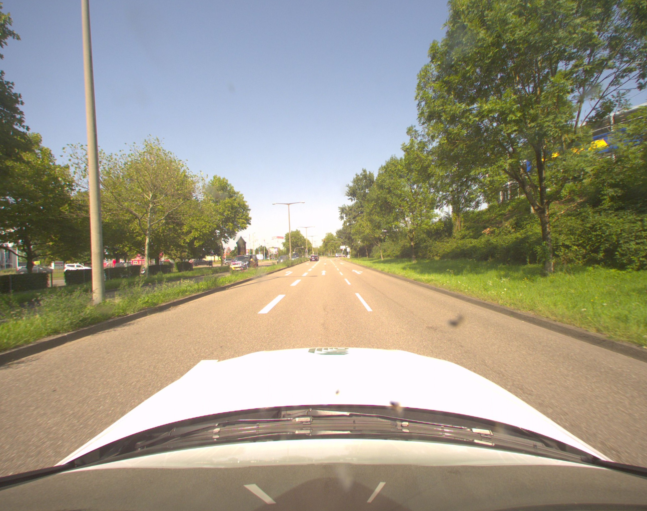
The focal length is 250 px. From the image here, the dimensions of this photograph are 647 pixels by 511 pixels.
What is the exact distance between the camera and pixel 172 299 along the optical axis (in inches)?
316

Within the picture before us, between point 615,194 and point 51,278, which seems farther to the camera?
point 51,278

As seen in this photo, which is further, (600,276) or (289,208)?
(289,208)

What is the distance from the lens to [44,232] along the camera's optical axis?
63.0ft

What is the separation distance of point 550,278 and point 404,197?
13380 mm

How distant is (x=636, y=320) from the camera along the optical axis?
13.3 ft

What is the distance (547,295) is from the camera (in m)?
5.97

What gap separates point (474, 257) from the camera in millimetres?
18839

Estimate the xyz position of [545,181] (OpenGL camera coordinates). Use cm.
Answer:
(735, 244, -814)

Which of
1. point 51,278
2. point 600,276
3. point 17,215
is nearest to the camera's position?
point 600,276

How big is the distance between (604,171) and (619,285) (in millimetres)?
3080

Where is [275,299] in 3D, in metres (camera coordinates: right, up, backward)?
(-1.72, -1.53, -8.77)

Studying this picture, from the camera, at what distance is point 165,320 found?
6.27 metres

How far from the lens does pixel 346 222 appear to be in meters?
59.0

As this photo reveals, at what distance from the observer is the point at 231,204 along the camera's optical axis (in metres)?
33.3

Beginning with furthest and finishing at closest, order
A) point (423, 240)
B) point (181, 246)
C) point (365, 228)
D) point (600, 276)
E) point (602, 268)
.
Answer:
1. point (181, 246)
2. point (365, 228)
3. point (423, 240)
4. point (602, 268)
5. point (600, 276)

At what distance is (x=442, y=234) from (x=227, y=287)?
85.9 ft

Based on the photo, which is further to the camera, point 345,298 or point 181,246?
point 181,246

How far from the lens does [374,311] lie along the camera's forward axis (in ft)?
21.5

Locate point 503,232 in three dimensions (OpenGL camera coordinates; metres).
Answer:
(14.32, 1.83, -19.59)

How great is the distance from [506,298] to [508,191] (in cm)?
779

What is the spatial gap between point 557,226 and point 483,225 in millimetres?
11486

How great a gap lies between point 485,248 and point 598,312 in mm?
15373
